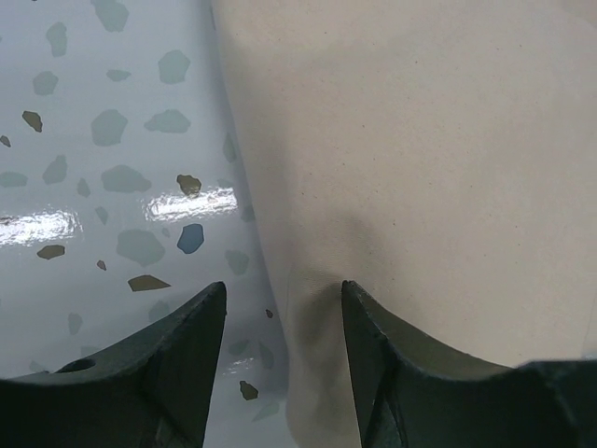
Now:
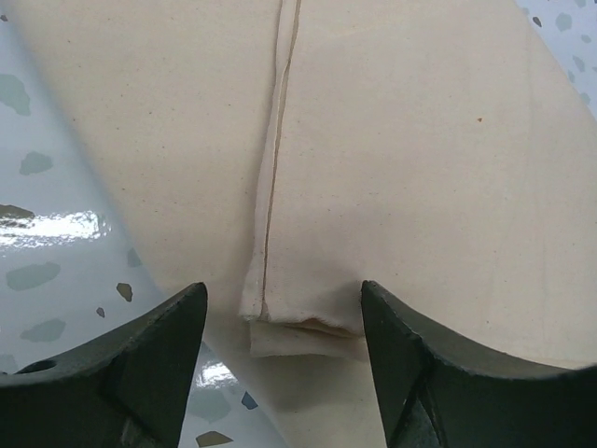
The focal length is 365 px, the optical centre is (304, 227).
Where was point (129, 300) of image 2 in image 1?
[38, 129]
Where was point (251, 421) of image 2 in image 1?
[189, 266]
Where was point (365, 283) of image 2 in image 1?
on the gripper
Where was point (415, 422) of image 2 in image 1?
on the gripper
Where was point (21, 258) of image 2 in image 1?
out of view
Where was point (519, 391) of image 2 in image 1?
on the gripper
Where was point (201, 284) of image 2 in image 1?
on the gripper
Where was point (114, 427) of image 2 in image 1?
on the gripper
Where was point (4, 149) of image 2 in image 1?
out of view
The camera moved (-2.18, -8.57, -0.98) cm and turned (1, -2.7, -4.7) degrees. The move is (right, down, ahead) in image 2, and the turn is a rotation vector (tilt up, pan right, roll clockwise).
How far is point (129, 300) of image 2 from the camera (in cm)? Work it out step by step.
In image 1: (38, 129)
Lens distortion: small
Without the rotation = (38, 129) rotated by (-1, 2.7, 4.7) degrees = (73, 119)
Shift in y = 119 − 300 = -181 px
Pixels from centre = 119 − 227 = -108 px
Depth = (focal length × move down − pixels from centre × move ahead) ÷ shift = (365 × (-8.57) − (-108) × (-0.98)) ÷ (-181) = (-3128.05 − 105.84) ÷ (-181) = -3233.89 ÷ (-181) = 17.9 cm
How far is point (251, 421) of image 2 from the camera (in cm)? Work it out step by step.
In image 1: (189, 266)
Lens distortion: small
Without the rotation = (189, 266) rotated by (-1, 2.7, 4.7) degrees = (204, 263)
Shift in y = 263 − 421 = -158 px
Pixels from centre = 263 − 227 = 36 px
Depth = (focal length × move down − pixels from centre × move ahead) ÷ shift = (365 × (-8.57) − 36 × (-0.98)) ÷ (-158) = (-3128.05 − (-35.28)) ÷ (-158) = -3092.77 ÷ (-158) = 19.6 cm
